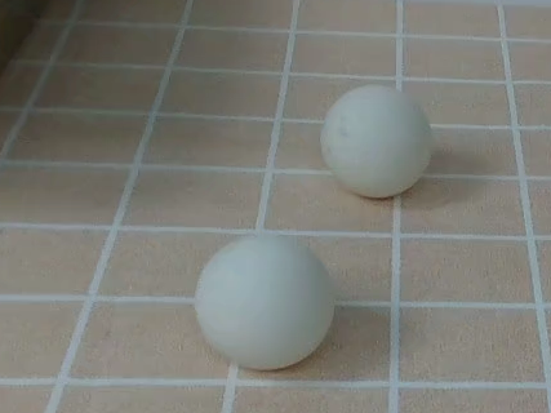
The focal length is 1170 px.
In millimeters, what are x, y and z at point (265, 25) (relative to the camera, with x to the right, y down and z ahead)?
(-3, -82, 560)

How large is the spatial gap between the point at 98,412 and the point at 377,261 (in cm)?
10.8

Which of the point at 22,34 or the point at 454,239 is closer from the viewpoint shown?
the point at 454,239

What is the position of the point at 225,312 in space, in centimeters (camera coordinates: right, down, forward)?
(-1.4, 3.0, 34.1)

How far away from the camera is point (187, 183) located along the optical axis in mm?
449

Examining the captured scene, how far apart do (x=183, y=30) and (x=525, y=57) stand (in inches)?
6.04

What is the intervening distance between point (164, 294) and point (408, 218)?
0.301ft

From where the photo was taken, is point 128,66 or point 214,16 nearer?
point 128,66

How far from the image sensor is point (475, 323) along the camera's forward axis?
37.4 cm

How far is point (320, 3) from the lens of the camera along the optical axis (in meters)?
0.579

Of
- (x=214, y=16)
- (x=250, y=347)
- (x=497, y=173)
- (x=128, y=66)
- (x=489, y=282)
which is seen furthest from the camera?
(x=214, y=16)

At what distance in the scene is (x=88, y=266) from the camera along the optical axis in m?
0.409

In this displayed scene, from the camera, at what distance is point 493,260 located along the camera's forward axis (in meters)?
0.403

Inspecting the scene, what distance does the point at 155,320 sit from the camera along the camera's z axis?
383 mm

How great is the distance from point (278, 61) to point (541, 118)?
119 mm

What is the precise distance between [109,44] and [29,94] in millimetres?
53

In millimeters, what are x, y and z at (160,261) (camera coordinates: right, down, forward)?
(-38, 19, 409)

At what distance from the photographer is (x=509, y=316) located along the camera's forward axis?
0.376 meters

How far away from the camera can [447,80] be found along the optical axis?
51.4 centimetres

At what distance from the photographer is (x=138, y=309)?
1.275 feet

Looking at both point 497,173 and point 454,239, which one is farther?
point 497,173

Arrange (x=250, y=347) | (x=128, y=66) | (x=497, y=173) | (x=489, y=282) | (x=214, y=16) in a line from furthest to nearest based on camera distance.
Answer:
(x=214, y=16)
(x=128, y=66)
(x=497, y=173)
(x=489, y=282)
(x=250, y=347)

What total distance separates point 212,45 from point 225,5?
0.042 metres
